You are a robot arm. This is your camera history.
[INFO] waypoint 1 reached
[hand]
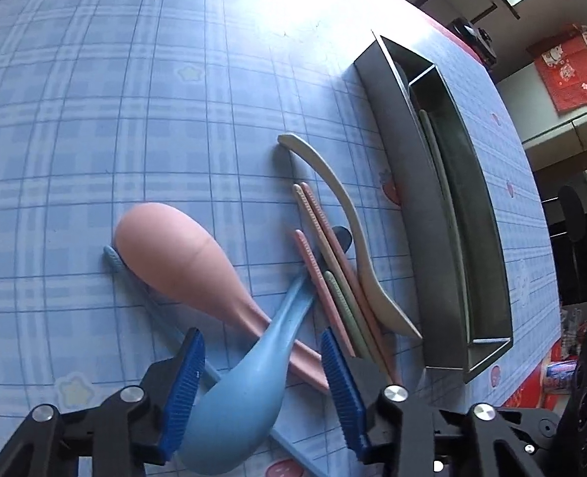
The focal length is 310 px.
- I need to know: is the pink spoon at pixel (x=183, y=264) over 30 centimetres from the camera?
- nope
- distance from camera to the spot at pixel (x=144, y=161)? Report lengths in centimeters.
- ~14.3 centimetres
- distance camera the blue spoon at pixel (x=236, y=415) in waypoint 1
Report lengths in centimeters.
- ~10.7 centimetres
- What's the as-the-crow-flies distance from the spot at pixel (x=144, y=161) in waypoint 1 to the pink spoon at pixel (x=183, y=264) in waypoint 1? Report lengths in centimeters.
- ~6.3 centimetres
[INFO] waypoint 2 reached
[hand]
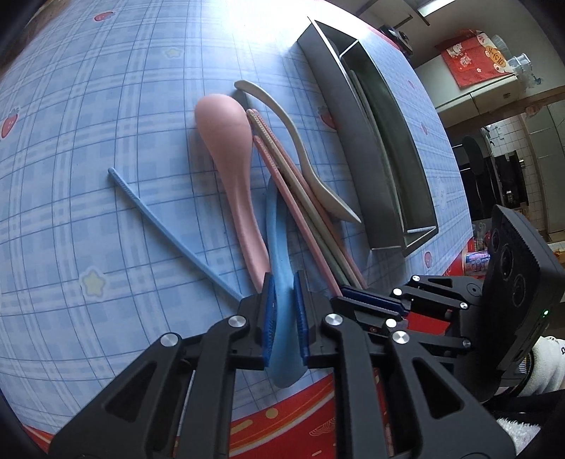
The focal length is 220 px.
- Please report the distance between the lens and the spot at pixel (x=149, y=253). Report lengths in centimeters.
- ~10.9 centimetres
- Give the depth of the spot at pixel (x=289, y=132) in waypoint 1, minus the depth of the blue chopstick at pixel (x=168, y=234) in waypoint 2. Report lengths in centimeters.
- 7.8 centimetres
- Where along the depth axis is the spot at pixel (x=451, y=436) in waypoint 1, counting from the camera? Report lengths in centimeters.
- ~6.4 centimetres
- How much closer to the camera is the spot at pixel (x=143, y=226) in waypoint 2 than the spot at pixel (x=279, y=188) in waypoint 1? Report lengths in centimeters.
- 6.9 centimetres
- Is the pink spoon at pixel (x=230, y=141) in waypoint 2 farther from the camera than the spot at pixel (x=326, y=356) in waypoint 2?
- yep
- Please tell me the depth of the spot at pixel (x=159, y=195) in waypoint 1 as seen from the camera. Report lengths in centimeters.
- ~14.3 centimetres
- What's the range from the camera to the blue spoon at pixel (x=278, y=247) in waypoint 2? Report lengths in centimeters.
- ~13.9 centimetres
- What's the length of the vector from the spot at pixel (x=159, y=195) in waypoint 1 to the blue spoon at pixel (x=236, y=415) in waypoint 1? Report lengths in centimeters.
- ~10.8 centimetres
